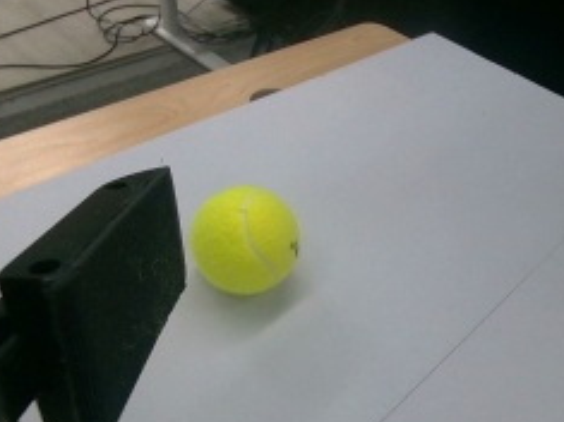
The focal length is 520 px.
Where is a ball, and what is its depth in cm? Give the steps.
Position in the image: (246, 240)
Edges: (244, 185), (244, 296)
Size in pixels = 296 - 185 = 111 px
Actual size ≈ 6.5 cm
Depth = focal length · actual size / size in pixels = 520 · 6.5 / 111 = 30.5 cm
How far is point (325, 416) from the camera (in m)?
0.28
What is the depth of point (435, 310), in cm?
34.1
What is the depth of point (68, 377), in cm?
6.9
